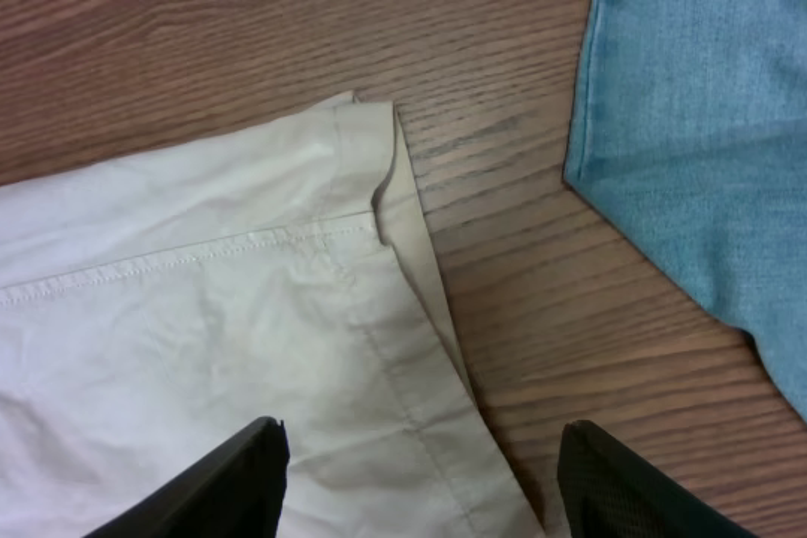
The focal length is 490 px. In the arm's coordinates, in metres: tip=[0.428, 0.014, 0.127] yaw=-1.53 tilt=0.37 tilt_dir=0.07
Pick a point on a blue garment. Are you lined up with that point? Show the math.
Blue garment: at (727, 163)
Going straight down, the gripper lands at: (426, 323)
Offset right in the image ≈ 0.128 m
Offset up in the image ≈ 0.072 m
Image right, in the arm's axes = (cos(yaw), sin(yaw)) = (cos(-1.53), sin(-1.53)) = (0.041, -0.999)
Image up, in the arm's axes = (-sin(yaw), cos(yaw)) = (0.999, 0.041)
Move = offset right * image right + offset up * image up = 0.128 * (0.041, -0.999) + 0.072 * (0.999, 0.041) = (0.077, -0.125) m
New position = tip + move = (0.428, 0.014) + (0.077, -0.125) = (0.505, -0.111) m
Length of the move = sqrt(0.077^2 + (-0.125)^2) = 0.147 m
Lined up (within 0.02 m)? 0.147 >= 0.02, so no
